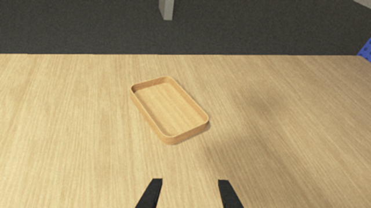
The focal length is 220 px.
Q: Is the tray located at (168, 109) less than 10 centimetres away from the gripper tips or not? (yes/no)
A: No
